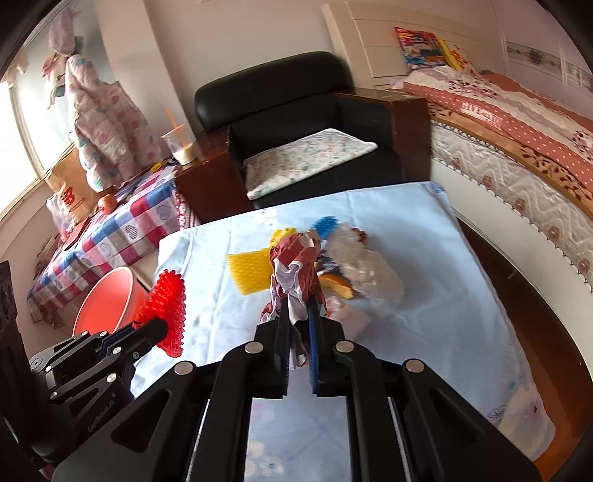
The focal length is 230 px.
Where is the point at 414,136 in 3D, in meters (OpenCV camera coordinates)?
(0.442, -0.406, 0.711)

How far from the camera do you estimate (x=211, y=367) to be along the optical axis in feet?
0.237

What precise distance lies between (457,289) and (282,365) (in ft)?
0.774

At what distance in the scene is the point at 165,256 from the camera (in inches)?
15.40

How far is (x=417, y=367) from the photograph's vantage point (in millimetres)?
64

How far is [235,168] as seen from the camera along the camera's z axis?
62.1 cm

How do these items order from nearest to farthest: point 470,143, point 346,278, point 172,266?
point 346,278 < point 172,266 < point 470,143

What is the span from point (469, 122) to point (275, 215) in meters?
0.756

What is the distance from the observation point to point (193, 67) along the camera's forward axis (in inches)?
34.25

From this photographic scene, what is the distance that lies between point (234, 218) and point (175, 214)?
41.7cm

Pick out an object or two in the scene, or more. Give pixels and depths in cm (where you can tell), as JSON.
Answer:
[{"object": "clear plastic wrapper", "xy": [367, 267]}, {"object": "crumpled red-and-white paper wad", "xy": [297, 271], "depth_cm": 11.9}, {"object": "yellow foam net", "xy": [248, 273]}]

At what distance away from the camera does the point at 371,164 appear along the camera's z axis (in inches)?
28.41

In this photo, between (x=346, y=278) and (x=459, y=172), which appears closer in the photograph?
(x=346, y=278)

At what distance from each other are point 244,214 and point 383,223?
0.238 meters

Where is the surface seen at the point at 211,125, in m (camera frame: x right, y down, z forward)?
(-0.418, -0.579, 0.954)

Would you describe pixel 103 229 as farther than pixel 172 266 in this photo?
Yes

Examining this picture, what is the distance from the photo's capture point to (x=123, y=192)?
782 mm

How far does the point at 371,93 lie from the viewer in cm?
80.2
